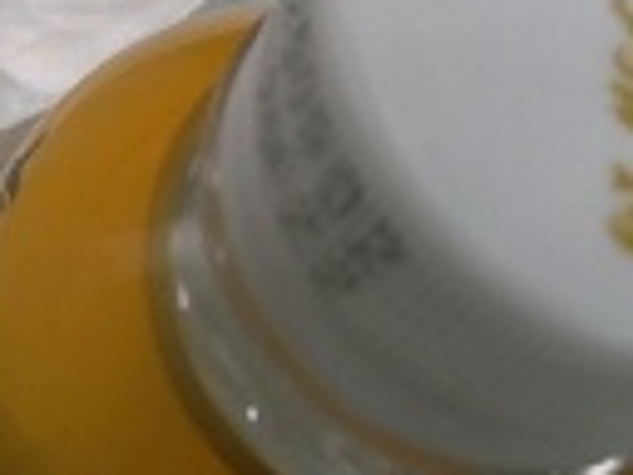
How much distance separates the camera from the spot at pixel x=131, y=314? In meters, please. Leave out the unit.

0.070

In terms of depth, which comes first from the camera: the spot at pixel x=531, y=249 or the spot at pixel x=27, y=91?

spot at pixel x=531, y=249

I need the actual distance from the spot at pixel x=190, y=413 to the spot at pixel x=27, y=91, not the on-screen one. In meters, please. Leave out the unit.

0.121

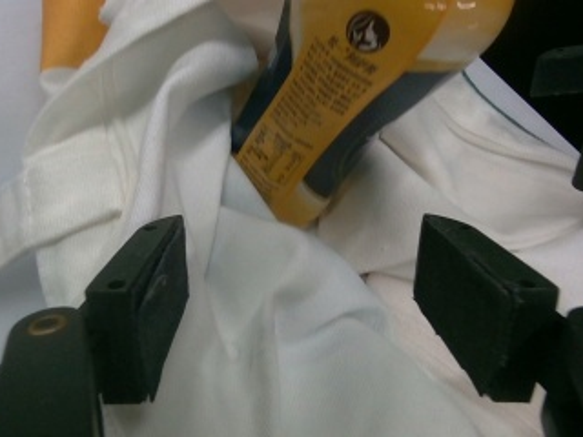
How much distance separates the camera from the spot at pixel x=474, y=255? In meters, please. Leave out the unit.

0.080

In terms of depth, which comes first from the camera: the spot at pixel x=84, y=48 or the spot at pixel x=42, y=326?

spot at pixel x=42, y=326

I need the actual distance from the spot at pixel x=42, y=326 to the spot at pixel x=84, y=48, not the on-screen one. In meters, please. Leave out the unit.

0.142

